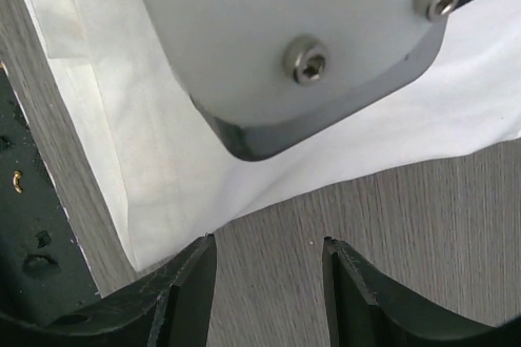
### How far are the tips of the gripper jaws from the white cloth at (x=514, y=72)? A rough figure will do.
0.15 m.

